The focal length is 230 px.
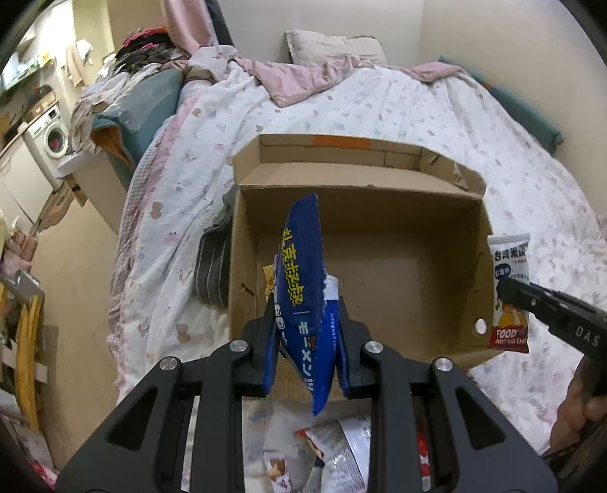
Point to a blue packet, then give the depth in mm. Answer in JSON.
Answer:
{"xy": [300, 273], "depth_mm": 84}

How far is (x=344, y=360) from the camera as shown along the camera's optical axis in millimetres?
74

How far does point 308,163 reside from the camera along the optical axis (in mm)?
352

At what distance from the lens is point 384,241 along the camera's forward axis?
304mm

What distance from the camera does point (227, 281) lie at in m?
0.27

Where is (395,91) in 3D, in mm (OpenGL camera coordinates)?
(320, 537, -652)

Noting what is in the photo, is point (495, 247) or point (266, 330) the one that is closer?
point (266, 330)

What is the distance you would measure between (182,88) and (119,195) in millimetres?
407

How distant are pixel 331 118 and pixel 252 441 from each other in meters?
0.66

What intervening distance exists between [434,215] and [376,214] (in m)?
0.08

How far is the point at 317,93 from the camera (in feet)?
2.14

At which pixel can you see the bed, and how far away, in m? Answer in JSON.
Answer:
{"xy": [417, 110], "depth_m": 0.597}

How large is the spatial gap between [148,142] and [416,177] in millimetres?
471

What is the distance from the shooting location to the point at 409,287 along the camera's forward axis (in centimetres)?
28.1

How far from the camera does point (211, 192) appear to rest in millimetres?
384

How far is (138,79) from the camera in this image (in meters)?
0.40

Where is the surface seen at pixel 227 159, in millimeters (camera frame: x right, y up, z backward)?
(-156, 170, -431)

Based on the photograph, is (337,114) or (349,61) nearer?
(337,114)

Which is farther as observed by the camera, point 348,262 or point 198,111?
point 198,111
